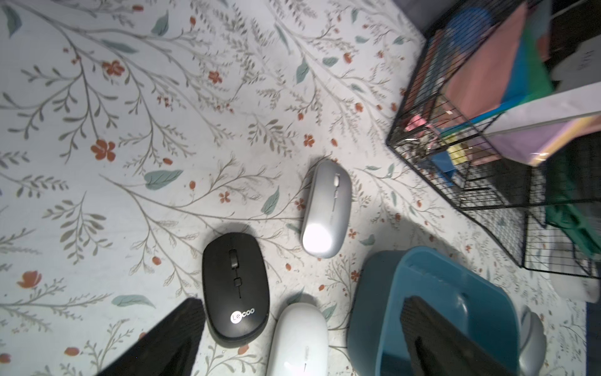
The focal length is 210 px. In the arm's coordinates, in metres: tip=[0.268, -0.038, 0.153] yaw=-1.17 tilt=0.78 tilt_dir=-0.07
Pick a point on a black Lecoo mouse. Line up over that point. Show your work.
Black Lecoo mouse: pixel (236, 285)
Where the gripper would land: (249, 269)
Error right in the picture ≈ -0.012 m
Error up in the picture ≈ -0.012 m
Picture right, in the arm's axes = (cos(yaw), sin(yaw)) = (cos(-1.17), sin(-1.17)) = (0.390, -0.921)
Picture up, in the arm's axes = (-sin(yaw), cos(yaw)) = (0.921, 0.390)
Move = error right * picture right + error up * picture up = -0.012 * (0.390, -0.921) + (-0.012) * (0.921, 0.390) = (-0.016, 0.006) m
Target = tip + move = (0.268, -0.038) + (-0.016, 0.006) = (0.252, -0.032) m
Distance to move = sqrt((-0.016)^2 + 0.006^2) = 0.017 m
Lined up before moving (within 0.02 m)? 0.017 < 0.02, so yes
